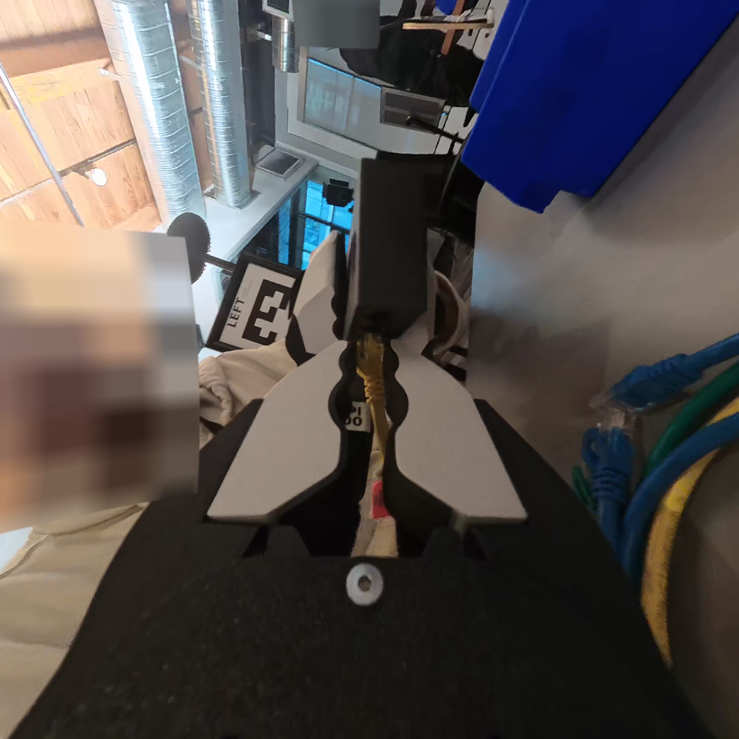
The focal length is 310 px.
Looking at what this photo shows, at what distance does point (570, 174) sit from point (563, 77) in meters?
0.057

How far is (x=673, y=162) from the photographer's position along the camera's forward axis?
6.50 inches

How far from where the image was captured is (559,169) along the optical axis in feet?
0.709

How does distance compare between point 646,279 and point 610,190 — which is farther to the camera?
point 610,190

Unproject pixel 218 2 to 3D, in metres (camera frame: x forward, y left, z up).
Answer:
(2.404, 1.174, 2.846)

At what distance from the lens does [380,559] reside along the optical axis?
52 mm

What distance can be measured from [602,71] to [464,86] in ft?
7.127

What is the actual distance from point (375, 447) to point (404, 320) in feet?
1.064

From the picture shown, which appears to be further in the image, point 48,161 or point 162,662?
point 48,161

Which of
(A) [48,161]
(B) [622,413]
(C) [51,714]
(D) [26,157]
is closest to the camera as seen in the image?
(C) [51,714]

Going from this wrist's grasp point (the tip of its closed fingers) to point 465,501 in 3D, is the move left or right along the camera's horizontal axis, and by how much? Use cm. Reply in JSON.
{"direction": "right", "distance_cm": 2.1}

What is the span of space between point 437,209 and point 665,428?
1141 mm

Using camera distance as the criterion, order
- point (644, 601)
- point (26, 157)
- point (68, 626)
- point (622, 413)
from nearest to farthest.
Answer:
point (644, 601) < point (622, 413) < point (68, 626) < point (26, 157)

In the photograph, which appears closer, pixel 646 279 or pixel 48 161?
pixel 646 279

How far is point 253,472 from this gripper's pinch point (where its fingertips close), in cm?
8.3

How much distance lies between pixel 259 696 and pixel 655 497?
131mm

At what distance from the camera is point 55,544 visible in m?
0.322

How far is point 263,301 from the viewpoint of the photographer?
73.2cm

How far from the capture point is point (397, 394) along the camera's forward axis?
0.325 ft

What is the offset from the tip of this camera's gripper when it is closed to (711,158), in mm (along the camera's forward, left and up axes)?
(1, -160, 89)

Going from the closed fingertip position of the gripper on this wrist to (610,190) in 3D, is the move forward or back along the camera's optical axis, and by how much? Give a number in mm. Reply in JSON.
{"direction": "forward", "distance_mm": 67}

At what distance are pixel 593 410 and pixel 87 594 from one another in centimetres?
45.5

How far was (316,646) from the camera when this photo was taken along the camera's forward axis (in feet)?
0.140

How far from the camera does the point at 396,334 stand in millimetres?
127

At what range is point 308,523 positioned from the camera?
0.069 metres

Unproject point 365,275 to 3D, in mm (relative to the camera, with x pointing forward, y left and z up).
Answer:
(101, 1, 31)

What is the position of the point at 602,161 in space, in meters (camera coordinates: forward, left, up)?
(0.210, -0.158, 0.141)
